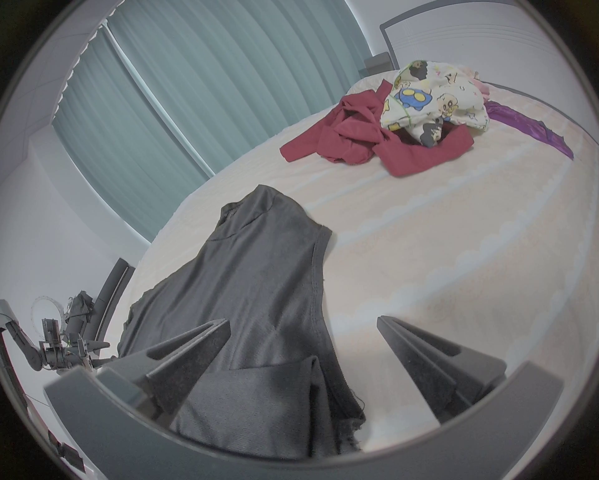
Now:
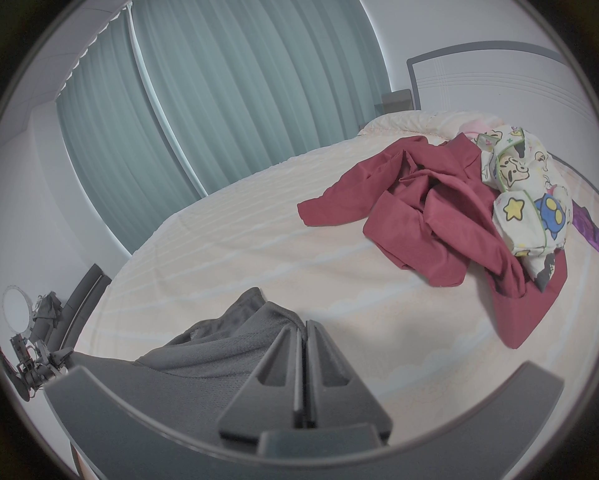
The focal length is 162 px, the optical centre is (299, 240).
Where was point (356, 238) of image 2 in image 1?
[314, 158]
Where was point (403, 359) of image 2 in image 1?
[326, 193]
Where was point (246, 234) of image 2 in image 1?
[250, 179]
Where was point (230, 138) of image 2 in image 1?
[228, 120]
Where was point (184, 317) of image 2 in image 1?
[212, 227]
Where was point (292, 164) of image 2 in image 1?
[284, 132]
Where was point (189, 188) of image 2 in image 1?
[197, 171]
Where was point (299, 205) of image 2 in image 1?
[280, 149]
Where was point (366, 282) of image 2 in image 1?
[314, 172]
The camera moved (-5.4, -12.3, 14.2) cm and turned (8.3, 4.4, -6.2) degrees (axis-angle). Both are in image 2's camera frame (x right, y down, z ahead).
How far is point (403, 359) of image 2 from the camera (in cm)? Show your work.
In image 1: (326, 193)
Lens distortion: too large to triangulate
Estimated depth ≈ 9.5 cm
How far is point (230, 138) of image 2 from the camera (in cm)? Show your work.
In image 1: (228, 120)
Lens distortion: too large to triangulate
Estimated depth ≈ 106.3 cm
